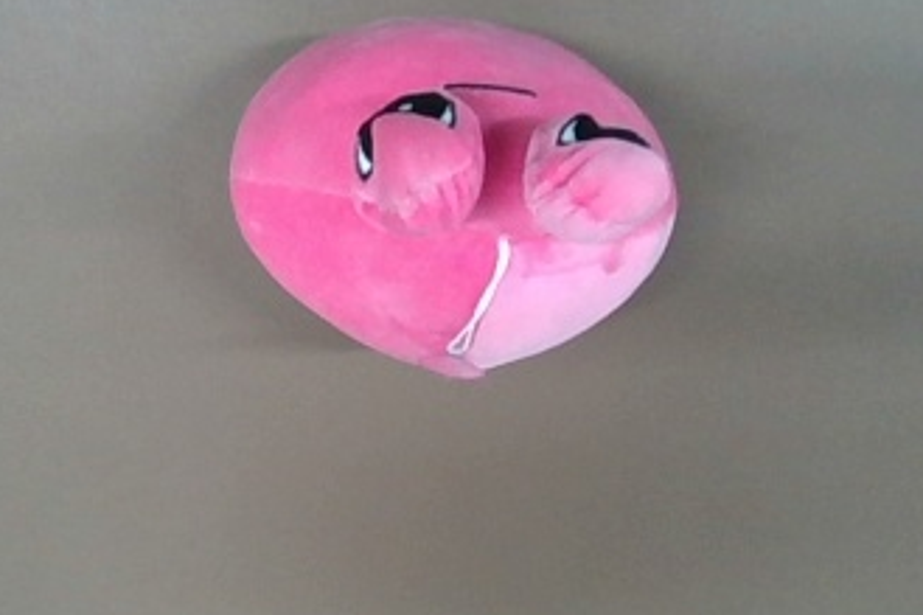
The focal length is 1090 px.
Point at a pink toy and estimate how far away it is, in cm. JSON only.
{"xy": [455, 189], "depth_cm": 35.3}
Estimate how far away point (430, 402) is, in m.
0.576
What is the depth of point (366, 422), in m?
0.578
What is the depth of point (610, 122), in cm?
41.8
